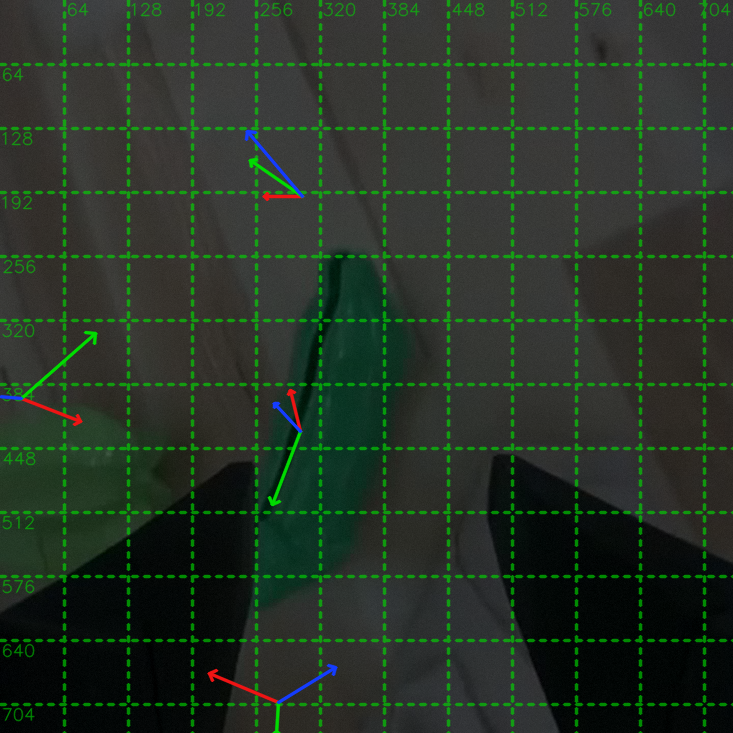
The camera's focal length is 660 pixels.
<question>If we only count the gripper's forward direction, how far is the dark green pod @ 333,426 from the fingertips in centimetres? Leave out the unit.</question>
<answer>5.5</answer>
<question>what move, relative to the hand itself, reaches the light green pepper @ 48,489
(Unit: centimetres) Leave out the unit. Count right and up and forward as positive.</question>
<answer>[-8.0, -3.4, 5.8]</answer>
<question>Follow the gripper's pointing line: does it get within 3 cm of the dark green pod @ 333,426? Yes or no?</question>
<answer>Yes</answer>
